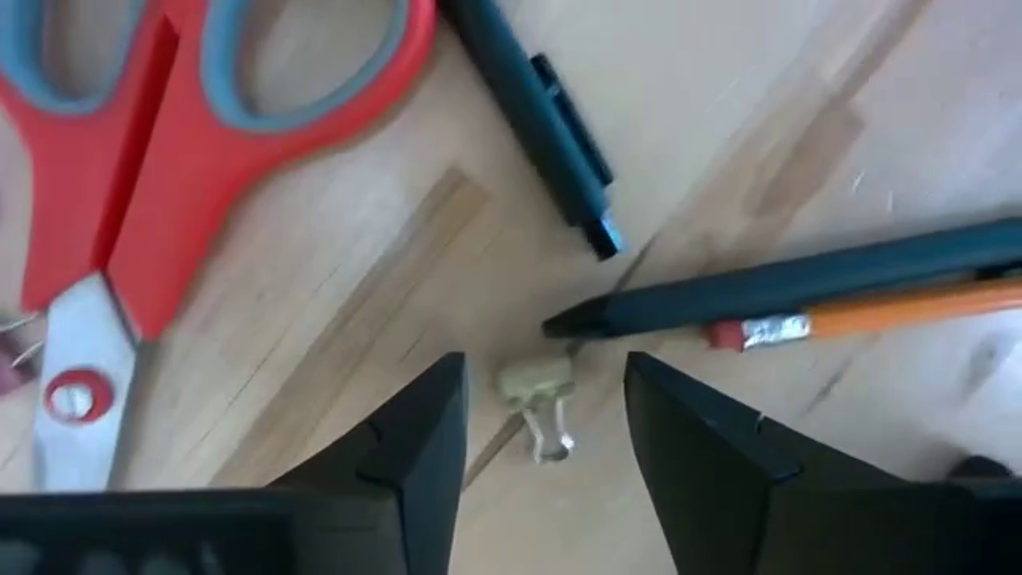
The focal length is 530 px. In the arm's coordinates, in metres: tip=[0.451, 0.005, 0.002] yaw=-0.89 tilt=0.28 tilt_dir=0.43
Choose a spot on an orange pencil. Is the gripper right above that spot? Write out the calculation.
Orange pencil: pixel (895, 313)
Where the gripper would land: (557, 373)
Error right in the image ≈ 0.073 m
Error up in the image ≈ 0.013 m
Image right, in the arm's axes = (cos(yaw), sin(yaw)) = (cos(-0.89), sin(-0.89)) = (0.629, -0.777)
Image up, in the arm's axes = (-sin(yaw), cos(yaw)) = (0.777, 0.629)
Move = error right × image right + error up × image up = 0.073 × (0.629, -0.777) + 0.013 × (0.777, 0.629) = (0.056, -0.049) m
Target = tip + move = (0.451, 0.005) + (0.056, -0.049) = (0.507, -0.044) m
Length of the move = √(0.056² + (-0.049)²) = 0.074 m
Lined up (within 0.02 m)? 0.074 ≥ 0.02, so no
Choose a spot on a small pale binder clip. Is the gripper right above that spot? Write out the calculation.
Small pale binder clip: pixel (538, 393)
Where the gripper would land: (557, 373)
Error right in the image ≈ -0.004 m
Error up in the image ≈ -0.005 m
Image right, in the arm's axes = (cos(yaw), sin(yaw)) = (cos(-0.89), sin(-0.89)) = (0.629, -0.777)
Image up, in the arm's axes = (-sin(yaw), cos(yaw)) = (0.777, 0.629)
Move = error right × image right + error up × image up = -0.004 × (0.629, -0.777) + (-0.005) × (0.777, 0.629) = (-0.006, 0.000) m
Target = tip + move = (0.451, 0.005) + (-0.006, 0.000) = (0.445, 0.005) m
Length of the move = √((-0.006)² + 0.000²) = 0.006 m
Lined up (within 0.02 m)? 0.006 < 0.02, so yes
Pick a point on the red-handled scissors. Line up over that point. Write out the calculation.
Red-handled scissors: pixel (178, 178)
Where the gripper would land: (557, 373)
Error right in the image ≈ -0.071 m
Error up in the image ≈ 0.039 m
Image right, in the arm's axes = (cos(yaw), sin(yaw)) = (cos(-0.89), sin(-0.89)) = (0.629, -0.777)
Image up, in the arm's axes = (-sin(yaw), cos(yaw)) = (0.777, 0.629)
Move = error right × image right + error up × image up = -0.071 × (0.629, -0.777) + 0.039 × (0.777, 0.629) = (-0.014, 0.080) m
Target = tip + move = (0.451, 0.005) + (-0.014, 0.080) = (0.437, 0.085) m
Length of the move = √((-0.014)² + 0.080²) = 0.081 m
Lined up before moving (within 0.02 m)? 0.081 ≥ 0.02, so no
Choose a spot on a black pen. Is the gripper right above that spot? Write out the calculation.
Black pen: pixel (799, 285)
Where the gripper would land: (557, 373)
Error right in the image ≈ 0.051 m
Error up in the image ≈ 0.020 m
Image right, in the arm's axes = (cos(yaw), sin(yaw)) = (cos(-0.89), sin(-0.89)) = (0.629, -0.777)
Image up, in the arm's axes = (-sin(yaw), cos(yaw)) = (0.777, 0.629)
Move = error right × image right + error up × image up = 0.051 × (0.629, -0.777) + 0.020 × (0.777, 0.629) = (0.048, -0.027) m
Target = tip + move = (0.451, 0.005) + (0.048, -0.027) = (0.499, -0.022) m
Length of the move = √(0.048² + (-0.027)²) = 0.055 m
Lined up (within 0.02 m)? 0.055 ≥ 0.02, so no
